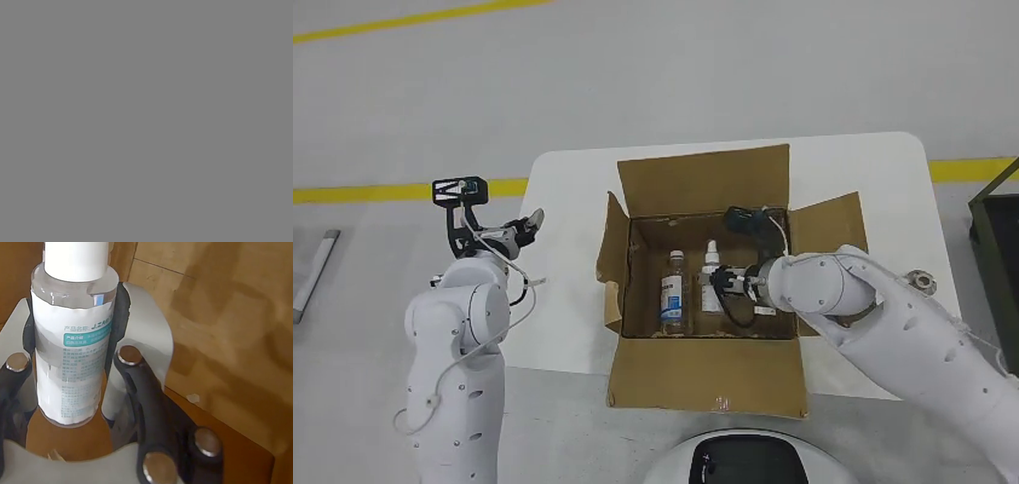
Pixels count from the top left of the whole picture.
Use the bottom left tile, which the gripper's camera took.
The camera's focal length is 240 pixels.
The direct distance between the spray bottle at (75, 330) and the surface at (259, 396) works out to 16.9 cm.
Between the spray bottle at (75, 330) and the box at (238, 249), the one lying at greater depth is the box.
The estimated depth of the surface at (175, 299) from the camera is 20.9 cm.
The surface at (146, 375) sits 8.5 cm from the camera.
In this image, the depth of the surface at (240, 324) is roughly 19.8 cm.
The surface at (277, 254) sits 16.7 cm from the camera.
